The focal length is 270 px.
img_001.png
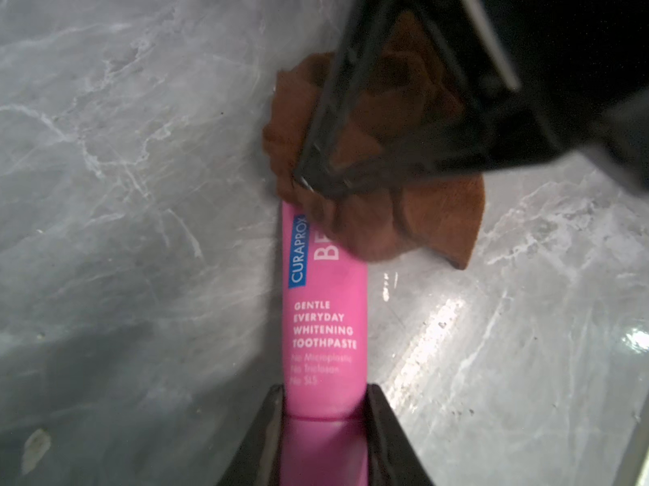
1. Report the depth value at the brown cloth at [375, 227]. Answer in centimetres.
10.8
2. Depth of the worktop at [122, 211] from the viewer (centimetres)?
12.8
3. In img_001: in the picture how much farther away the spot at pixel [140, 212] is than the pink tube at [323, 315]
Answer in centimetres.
3.4
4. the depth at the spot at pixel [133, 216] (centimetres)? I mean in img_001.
12.8
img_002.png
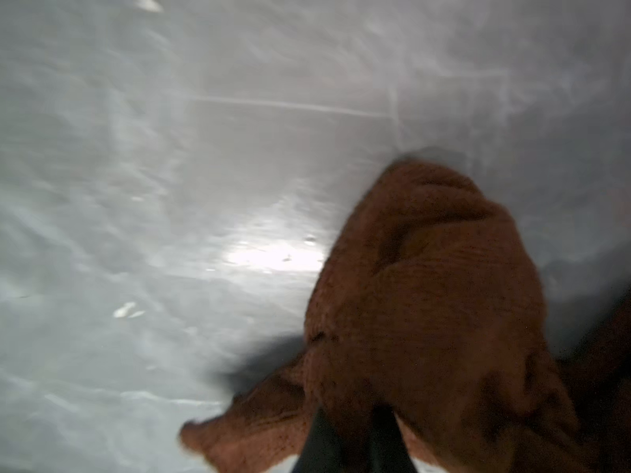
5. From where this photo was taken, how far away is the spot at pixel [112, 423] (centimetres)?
16.4
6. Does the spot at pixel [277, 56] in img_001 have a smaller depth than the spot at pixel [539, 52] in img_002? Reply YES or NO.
NO.
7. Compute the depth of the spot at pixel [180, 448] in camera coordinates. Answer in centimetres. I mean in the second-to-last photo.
10.7
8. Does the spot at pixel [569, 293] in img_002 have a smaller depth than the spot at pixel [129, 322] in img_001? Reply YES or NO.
YES.
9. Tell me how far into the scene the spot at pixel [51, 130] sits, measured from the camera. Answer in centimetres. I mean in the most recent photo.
11.0
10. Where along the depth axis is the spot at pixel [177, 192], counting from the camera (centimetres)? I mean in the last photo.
10.6
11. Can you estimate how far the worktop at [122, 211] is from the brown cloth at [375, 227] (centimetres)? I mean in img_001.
11.5
